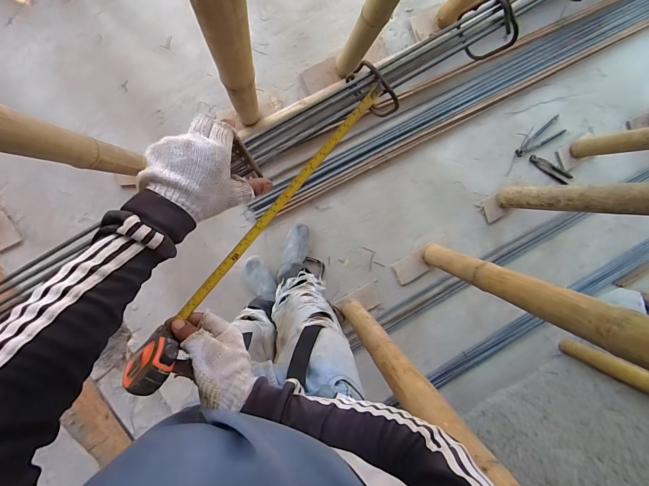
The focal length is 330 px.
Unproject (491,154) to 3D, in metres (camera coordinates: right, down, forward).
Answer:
(0.690, -0.365, 1.365)

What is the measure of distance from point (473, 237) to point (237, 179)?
50.01 inches

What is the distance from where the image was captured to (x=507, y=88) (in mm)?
1363

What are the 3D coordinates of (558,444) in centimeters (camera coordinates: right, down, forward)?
(85.1, 73.4, 120.0)

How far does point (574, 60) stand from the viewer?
1.40 meters

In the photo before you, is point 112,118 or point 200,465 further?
point 112,118

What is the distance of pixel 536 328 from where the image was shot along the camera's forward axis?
1.43 m

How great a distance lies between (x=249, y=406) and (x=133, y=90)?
1323 mm

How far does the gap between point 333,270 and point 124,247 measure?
3.611ft

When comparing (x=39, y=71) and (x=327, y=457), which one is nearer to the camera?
(x=327, y=457)

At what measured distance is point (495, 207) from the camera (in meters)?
1.39

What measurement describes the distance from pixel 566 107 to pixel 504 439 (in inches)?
55.22

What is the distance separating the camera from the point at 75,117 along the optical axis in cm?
122.0

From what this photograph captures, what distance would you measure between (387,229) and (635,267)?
1.01 meters

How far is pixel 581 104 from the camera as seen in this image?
1.39m

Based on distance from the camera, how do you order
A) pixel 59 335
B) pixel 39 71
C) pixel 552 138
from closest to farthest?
pixel 59 335, pixel 39 71, pixel 552 138

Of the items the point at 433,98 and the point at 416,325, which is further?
the point at 416,325

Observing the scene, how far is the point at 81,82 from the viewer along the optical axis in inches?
47.25

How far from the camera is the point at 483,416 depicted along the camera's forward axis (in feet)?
4.92

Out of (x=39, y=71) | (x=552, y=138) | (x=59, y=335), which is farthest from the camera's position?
(x=552, y=138)

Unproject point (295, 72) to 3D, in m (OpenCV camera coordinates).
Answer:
(-0.114, -0.667, 1.291)

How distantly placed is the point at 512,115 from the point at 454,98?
0.889 ft

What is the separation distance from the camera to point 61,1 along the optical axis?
3.833ft
